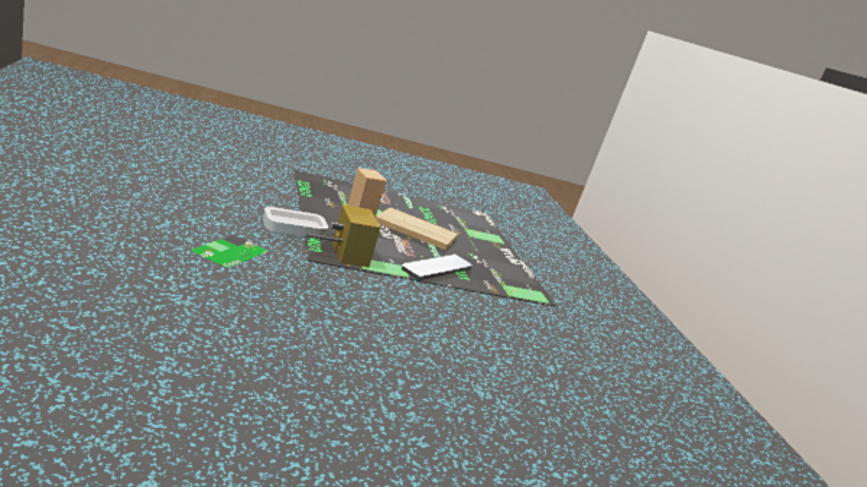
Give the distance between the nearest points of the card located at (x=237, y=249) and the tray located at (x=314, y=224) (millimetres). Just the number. 55
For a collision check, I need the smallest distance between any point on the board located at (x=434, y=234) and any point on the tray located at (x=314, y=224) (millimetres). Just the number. 116
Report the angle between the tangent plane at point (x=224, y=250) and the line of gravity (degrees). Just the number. 90
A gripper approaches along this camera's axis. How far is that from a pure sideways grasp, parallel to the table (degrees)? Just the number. 19
